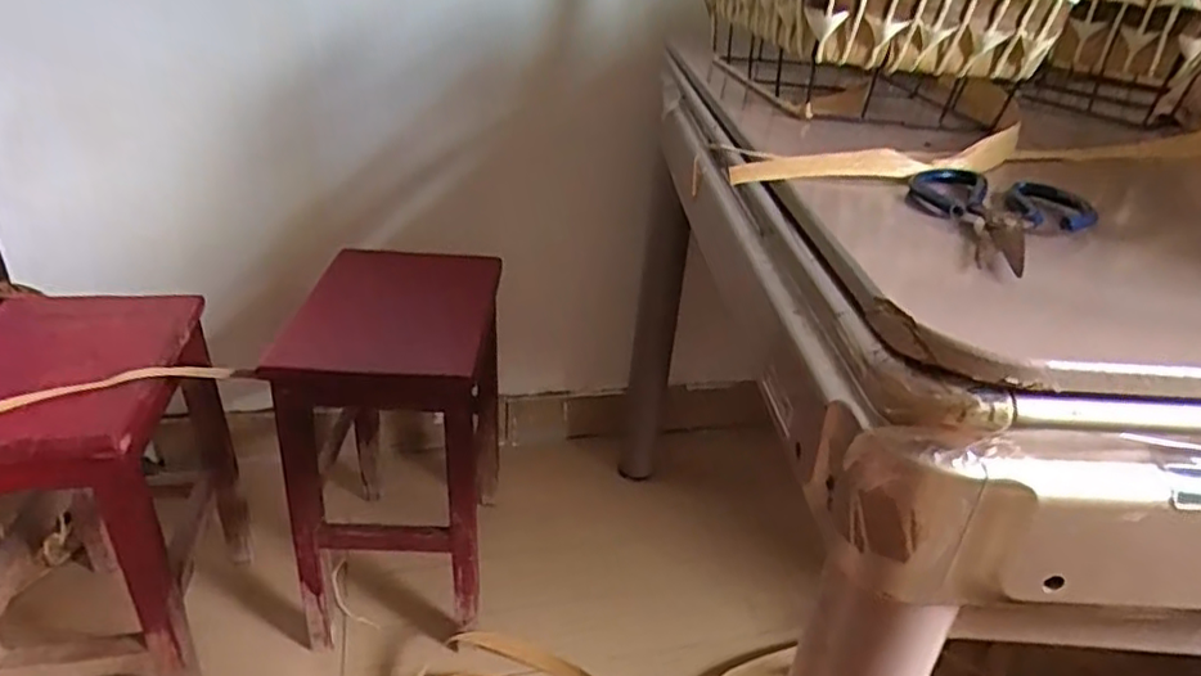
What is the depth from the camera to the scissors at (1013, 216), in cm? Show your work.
Edges: (911, 177), (1080, 231)
Real size across the line of sight ≈ 10.2 cm
Size in the image = √((1080 - 911)² + (231 - 177)²) = 177 px
Focal length ≈ 750 px
Distance = focal length × real size / size in the image = 750 × 10.2 / 177 = 43.2 cm
